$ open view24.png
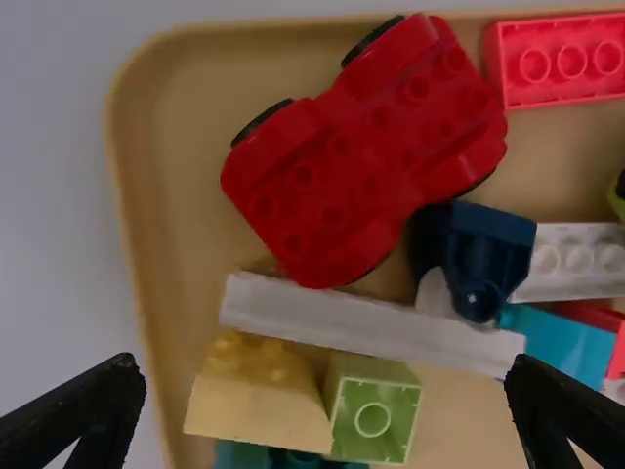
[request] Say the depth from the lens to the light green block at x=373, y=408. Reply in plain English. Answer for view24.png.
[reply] From the lens, the light green block at x=373, y=408 is about 137 mm away.
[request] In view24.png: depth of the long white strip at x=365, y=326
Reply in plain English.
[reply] The range from the camera to the long white strip at x=365, y=326 is 130 mm.
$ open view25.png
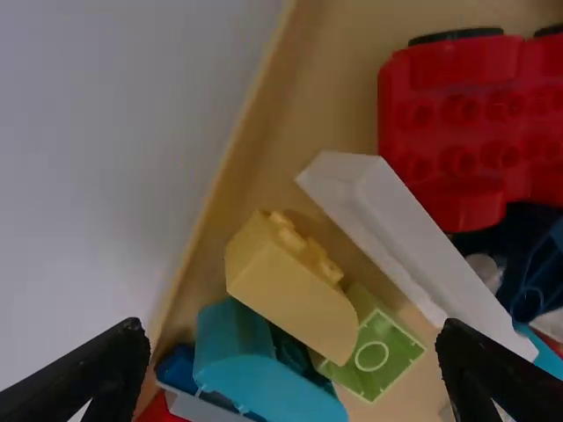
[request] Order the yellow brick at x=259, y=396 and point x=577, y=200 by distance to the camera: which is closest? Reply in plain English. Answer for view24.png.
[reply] Of the two, the yellow brick at x=259, y=396 and point x=577, y=200, the one nearest the camera is the yellow brick at x=259, y=396.
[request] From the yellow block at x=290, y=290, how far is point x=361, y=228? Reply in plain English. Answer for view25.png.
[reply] Point x=361, y=228 lies at a distance from the yellow block at x=290, y=290 of about 27 mm.
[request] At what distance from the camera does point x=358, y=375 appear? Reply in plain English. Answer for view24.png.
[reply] Point x=358, y=375 appears at a camera distance of 133 mm.
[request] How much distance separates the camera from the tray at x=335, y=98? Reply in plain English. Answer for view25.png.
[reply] The tray at x=335, y=98 has a depth from the camera of 117 mm.
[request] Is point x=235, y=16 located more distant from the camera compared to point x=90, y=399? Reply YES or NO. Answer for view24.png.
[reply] YES
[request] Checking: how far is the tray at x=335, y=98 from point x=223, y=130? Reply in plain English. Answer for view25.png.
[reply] The straight-line distance between the tray at x=335, y=98 and point x=223, y=130 is 40 mm.
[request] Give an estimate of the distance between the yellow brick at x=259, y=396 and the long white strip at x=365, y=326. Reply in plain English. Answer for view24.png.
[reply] The segment joining the yellow brick at x=259, y=396 and the long white strip at x=365, y=326 has a length of 41 mm.
